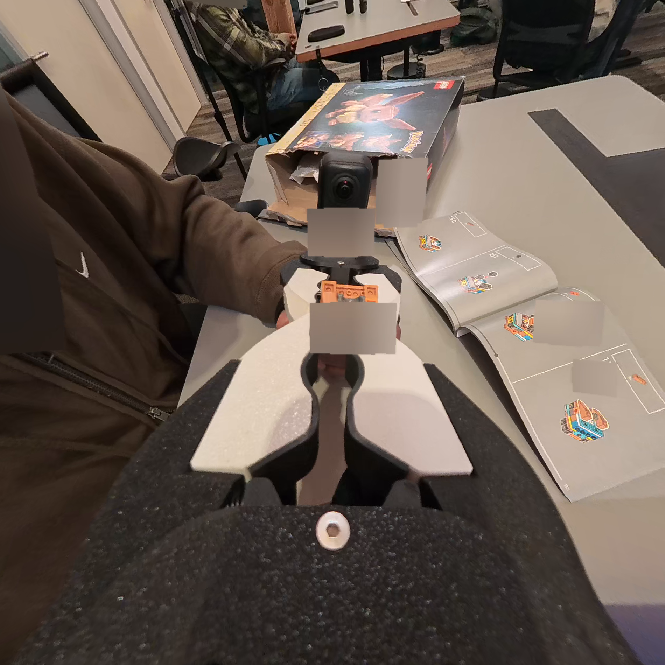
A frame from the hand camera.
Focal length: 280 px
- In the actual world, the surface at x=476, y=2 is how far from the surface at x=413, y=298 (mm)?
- 4404 mm
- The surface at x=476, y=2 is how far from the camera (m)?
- About 2.888 m.
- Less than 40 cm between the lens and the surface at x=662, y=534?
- Yes
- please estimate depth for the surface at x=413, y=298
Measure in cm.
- I'd say 35.6 cm.
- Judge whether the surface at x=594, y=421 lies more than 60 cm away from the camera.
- No
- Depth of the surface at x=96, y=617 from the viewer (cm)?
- Roughly 4.0 cm from the viewpoint.
